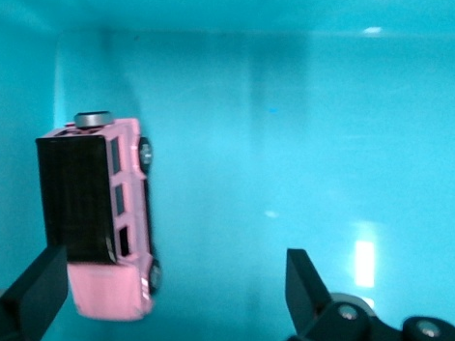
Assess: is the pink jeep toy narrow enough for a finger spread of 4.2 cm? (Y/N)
N

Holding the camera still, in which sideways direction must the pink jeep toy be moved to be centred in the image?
right

